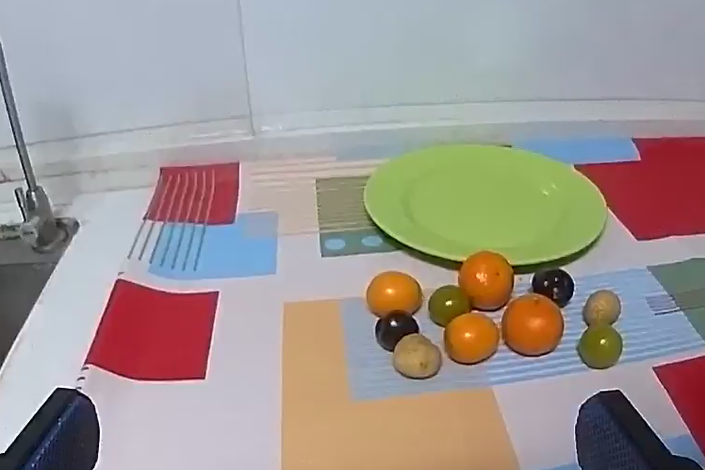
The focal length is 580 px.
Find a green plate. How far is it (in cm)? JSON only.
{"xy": [450, 204], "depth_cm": 52.9}
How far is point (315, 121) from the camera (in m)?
0.61
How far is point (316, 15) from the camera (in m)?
0.55
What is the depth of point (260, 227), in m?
0.52
